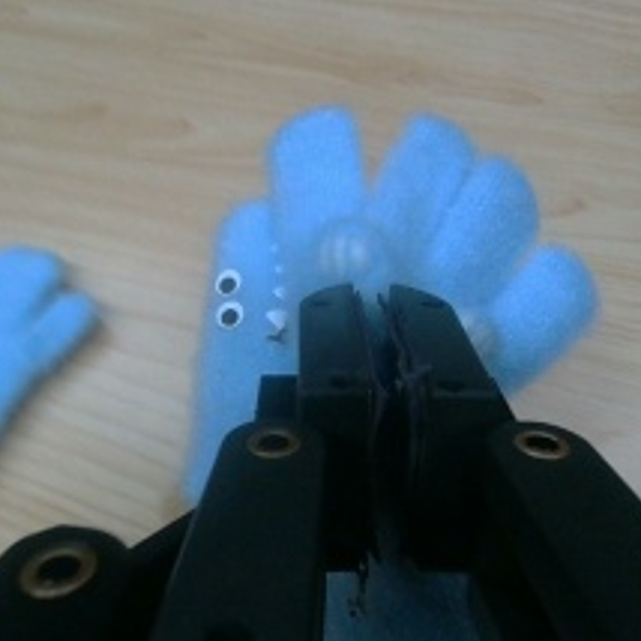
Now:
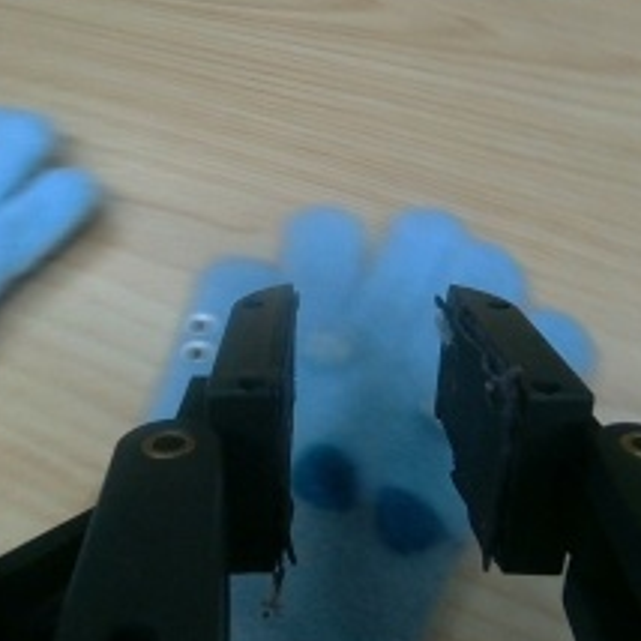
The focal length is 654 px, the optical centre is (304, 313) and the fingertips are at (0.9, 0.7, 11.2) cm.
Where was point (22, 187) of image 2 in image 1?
[42, 306]
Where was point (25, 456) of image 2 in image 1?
[59, 508]
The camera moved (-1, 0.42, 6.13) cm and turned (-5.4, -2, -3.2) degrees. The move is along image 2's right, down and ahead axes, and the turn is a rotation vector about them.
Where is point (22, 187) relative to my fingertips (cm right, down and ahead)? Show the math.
Same point in image 1: (42, 306)
Lens distortion: small
With the camera's turn undone = (42, 306) rotated by (5.4, 2, 3.2) degrees = (69, 231)
Shift in x = 69 - 22 = 47 px
Pixels from centre = 69 - 304 = -235 px
Depth = (focal length * move right - pixels from centre * move ahead) / shift = (654 * (-1) - (-235) * 6.13) / 47 = (-654 - (-1440.55)) / 47 = 786.55 / 47 = 16.7 cm
Right of the camera = (x - centre x) * depth / focal length = (22 - 304) * 16.7 / 654 = -7.2 cm
Down from the camera = (y - centre y) * depth / focal length = (187 - 313) * 16.7 / 654 = -3.2 cm
From the fingertips = (right, down, depth) - fingertips = (-7.2, -3.2, 16.7) - (0.9, 0.7, 11.2) = (-8.1, -3.9, 5.5) cm
Between the fingers? no
